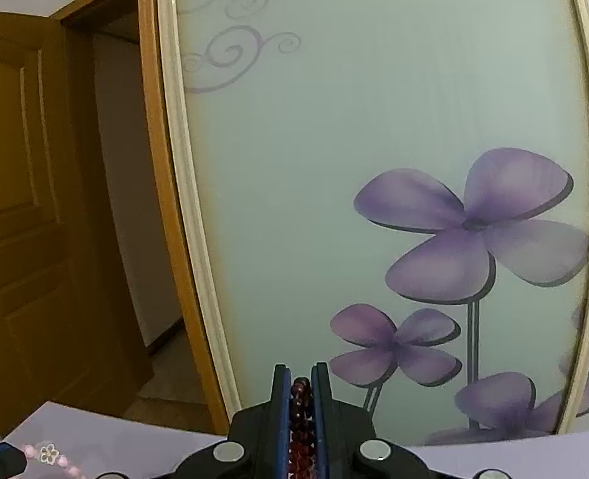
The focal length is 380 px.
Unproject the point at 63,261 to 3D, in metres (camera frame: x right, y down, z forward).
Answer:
(-1.028, 0.075, 1.488)

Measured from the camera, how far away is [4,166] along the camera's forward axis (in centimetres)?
118.9

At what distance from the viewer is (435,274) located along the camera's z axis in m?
0.689

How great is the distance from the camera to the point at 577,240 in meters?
0.599

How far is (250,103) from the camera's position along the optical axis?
69.6 centimetres

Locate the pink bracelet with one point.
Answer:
(43, 467)

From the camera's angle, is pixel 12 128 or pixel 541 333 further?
pixel 12 128

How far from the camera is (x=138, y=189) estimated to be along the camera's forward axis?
2.214 meters

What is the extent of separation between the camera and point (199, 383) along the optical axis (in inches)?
80.13

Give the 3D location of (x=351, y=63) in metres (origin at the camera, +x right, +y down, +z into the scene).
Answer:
(0.100, -0.318, 0.634)

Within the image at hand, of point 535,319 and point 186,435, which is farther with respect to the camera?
point 535,319

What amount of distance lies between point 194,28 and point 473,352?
87.3cm

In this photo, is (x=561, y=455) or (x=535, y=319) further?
(x=535, y=319)

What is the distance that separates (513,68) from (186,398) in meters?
2.034

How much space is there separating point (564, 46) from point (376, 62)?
37.1 cm

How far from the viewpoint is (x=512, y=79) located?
1.860 feet

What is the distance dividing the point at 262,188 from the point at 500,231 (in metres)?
0.456

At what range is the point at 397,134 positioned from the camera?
2.122ft
